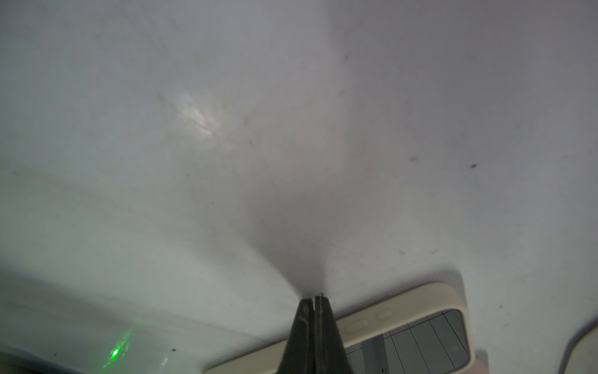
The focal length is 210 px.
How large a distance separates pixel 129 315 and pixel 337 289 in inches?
3.72

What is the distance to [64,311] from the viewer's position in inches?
3.45

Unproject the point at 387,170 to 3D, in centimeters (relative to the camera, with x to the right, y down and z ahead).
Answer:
(2.7, -0.5, 6.9)

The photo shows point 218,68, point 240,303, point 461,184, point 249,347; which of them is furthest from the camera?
point 249,347

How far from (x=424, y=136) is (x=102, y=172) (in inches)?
3.82

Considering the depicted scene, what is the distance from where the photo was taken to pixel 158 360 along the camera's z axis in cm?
11.3

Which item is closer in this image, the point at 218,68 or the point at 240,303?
the point at 218,68

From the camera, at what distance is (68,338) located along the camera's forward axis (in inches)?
3.80

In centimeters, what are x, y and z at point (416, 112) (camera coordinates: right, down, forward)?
(3.2, -2.0, 6.1)

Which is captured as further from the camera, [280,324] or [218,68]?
[280,324]

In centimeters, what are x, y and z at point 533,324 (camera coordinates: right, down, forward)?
(14.3, 8.1, 13.2)

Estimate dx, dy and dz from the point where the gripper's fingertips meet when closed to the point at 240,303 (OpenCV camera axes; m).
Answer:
(-0.031, 0.000, 0.002)

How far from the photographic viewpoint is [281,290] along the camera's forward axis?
9.5 centimetres

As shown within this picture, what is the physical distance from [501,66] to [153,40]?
8.9cm

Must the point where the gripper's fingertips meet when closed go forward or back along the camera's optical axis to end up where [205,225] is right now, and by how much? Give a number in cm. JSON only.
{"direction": "back", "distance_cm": 2.1}

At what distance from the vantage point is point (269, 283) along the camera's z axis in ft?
0.302

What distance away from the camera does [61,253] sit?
7.5cm

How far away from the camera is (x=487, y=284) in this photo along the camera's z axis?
0.106 metres

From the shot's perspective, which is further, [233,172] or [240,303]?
[240,303]

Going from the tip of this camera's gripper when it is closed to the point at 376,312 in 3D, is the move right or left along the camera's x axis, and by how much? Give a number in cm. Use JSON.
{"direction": "right", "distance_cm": 3.3}

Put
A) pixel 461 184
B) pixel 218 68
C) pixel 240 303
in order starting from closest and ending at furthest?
pixel 218 68
pixel 461 184
pixel 240 303

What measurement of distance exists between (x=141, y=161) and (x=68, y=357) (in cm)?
11.9

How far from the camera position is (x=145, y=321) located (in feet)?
0.317

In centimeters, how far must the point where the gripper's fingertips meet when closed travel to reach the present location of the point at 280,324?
2.5

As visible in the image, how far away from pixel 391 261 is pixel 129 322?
0.399 feet

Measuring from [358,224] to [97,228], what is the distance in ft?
0.299

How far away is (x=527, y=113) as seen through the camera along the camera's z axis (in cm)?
6.4
